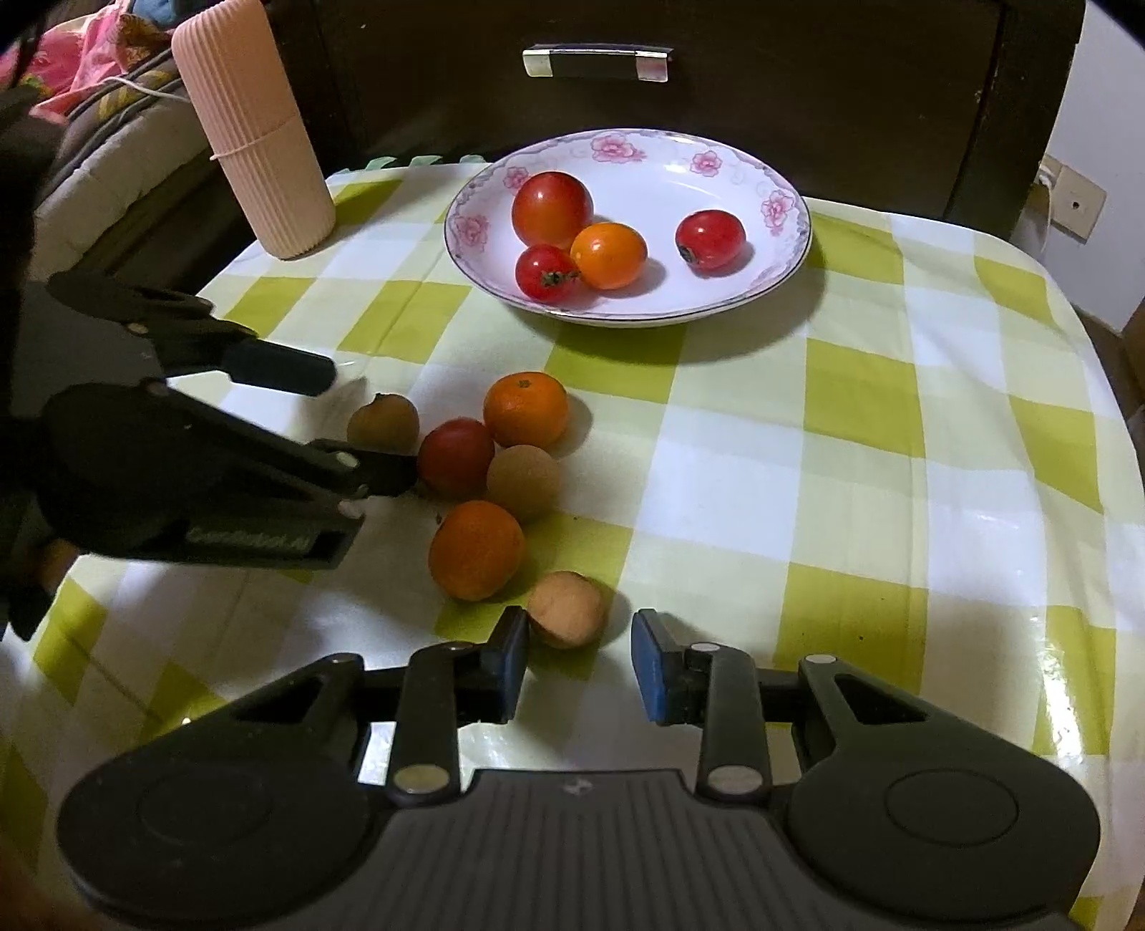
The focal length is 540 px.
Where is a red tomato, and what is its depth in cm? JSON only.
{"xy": [455, 457], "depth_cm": 19.0}
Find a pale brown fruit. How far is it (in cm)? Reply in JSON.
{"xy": [568, 609], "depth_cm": 16.0}
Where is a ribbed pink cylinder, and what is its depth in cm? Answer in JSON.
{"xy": [255, 135], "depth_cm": 21.5}
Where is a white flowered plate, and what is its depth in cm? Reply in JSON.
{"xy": [787, 257], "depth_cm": 21.6}
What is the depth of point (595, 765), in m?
0.153
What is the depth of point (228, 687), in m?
0.168
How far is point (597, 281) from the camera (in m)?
0.229
